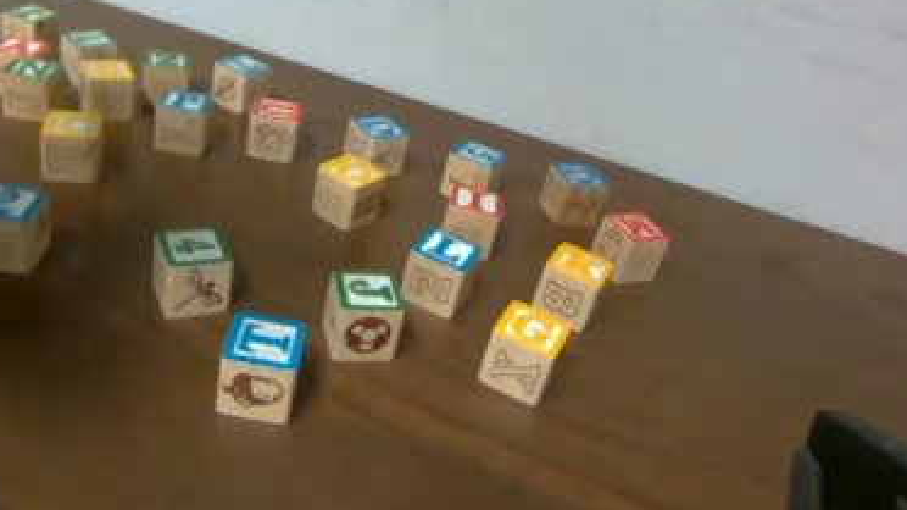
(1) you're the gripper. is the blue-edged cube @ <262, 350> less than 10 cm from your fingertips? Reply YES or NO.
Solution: NO.
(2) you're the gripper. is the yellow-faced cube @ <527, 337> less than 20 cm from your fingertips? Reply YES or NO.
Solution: NO.
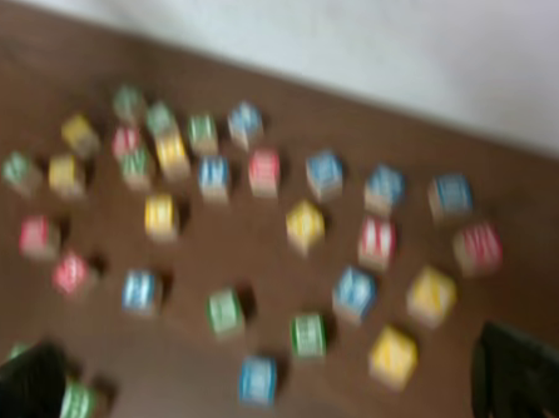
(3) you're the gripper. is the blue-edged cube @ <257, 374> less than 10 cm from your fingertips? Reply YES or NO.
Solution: NO.
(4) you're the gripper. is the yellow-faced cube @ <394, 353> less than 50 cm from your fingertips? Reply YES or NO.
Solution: YES.
